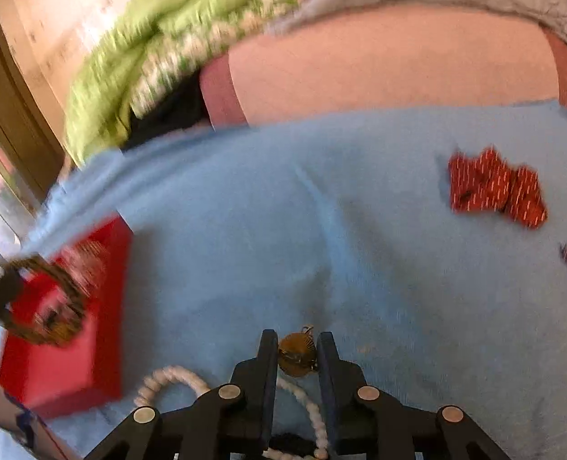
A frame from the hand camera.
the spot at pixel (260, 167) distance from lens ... 0.35 m.
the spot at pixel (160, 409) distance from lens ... 0.15 m.
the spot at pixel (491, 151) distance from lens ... 0.19 m.
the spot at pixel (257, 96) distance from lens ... 0.48 m.
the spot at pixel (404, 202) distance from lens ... 0.22 m.
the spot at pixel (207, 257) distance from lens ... 0.25 m.
